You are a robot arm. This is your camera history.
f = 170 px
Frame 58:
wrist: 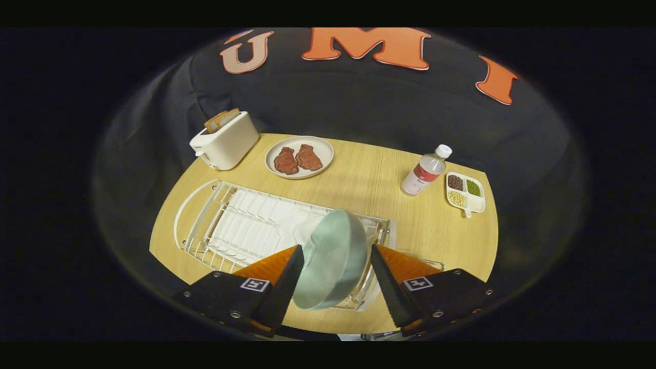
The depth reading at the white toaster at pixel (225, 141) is 38.1 cm.
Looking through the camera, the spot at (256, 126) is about 58.8 cm away.
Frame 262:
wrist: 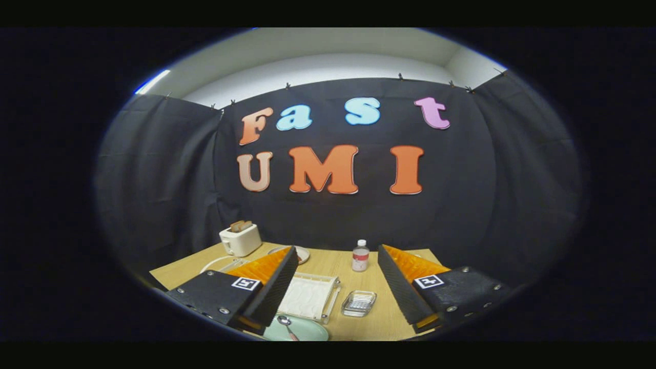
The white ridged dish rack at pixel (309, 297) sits 43.6 cm from the camera.
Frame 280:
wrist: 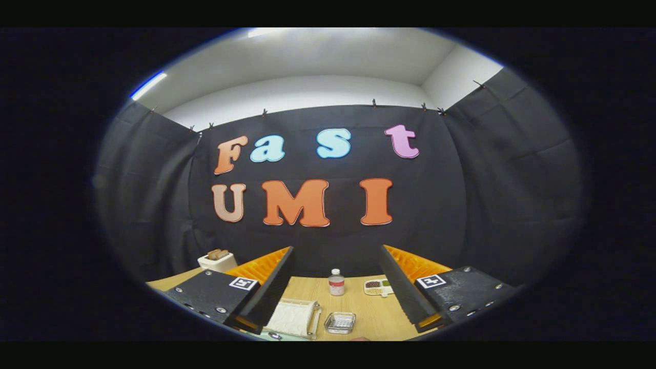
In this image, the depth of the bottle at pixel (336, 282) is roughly 51.6 cm.
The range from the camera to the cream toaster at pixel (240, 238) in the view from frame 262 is 63.3 cm.
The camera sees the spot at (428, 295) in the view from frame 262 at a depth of 5.3 cm.
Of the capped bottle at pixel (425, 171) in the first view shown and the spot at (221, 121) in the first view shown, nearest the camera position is the capped bottle at pixel (425, 171) in the first view shown.
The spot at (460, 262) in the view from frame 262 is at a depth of 67.0 cm.
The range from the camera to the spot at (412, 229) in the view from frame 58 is 35.3 cm.
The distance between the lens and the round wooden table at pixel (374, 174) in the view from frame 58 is 44.3 cm.
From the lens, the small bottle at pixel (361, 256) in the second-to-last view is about 54.6 cm away.
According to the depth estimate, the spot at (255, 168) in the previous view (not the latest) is 89.3 cm from the camera.
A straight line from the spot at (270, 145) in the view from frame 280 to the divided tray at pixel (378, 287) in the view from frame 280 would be 98.9 cm long.
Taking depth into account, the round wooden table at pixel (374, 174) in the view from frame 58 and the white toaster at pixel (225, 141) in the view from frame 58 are 42.9 cm apart.
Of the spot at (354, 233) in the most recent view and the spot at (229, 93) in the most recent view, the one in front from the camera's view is the spot at (354, 233) in the most recent view.
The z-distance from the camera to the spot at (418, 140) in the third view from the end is 47.1 cm.
